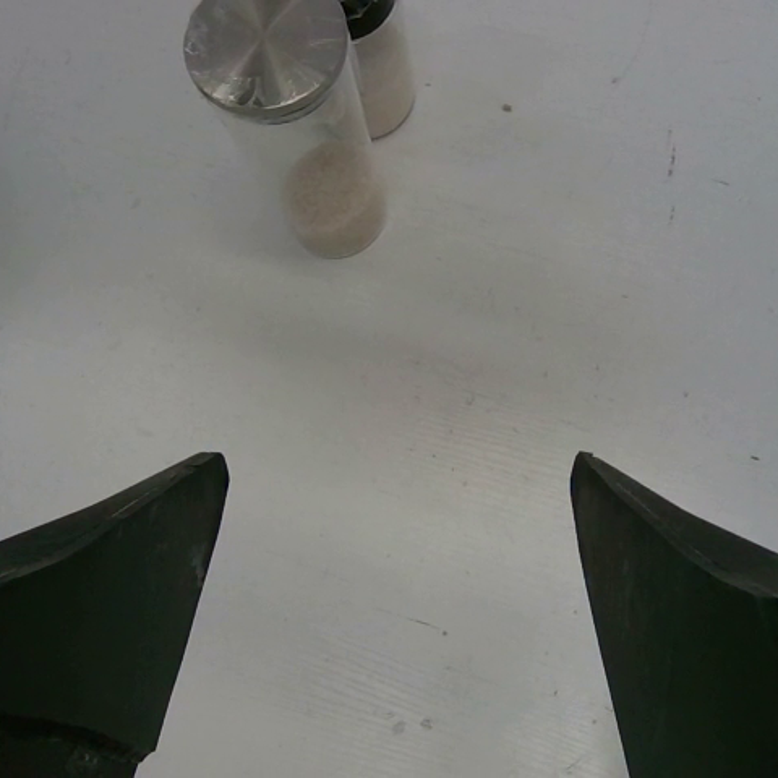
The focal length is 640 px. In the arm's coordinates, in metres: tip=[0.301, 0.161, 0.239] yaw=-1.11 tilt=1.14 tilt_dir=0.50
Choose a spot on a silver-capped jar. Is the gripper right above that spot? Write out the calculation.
Silver-capped jar: at (269, 60)
Where the gripper would land: (443, 523)
Gap right in the image ≈ -0.064 m
Gap up in the image ≈ 0.176 m
Image right, in the arm's axes = (cos(yaw), sin(yaw)) = (cos(-1.11), sin(-1.11)) = (0.445, -0.896)
Image up, in the arm's axes = (-sin(yaw), cos(yaw)) = (0.896, 0.445)
Move = gap right · image right + gap up · image up = -0.064 · (0.445, -0.896) + 0.176 · (0.896, 0.445) = (0.129, 0.136) m
New position = tip + move = (0.301, 0.161) + (0.129, 0.136) = (0.430, 0.297) m
Distance to move = √(0.129² + 0.136²) = 0.187 m
Lined up (within 0.02 m)? 0.187 ≥ 0.02, so no
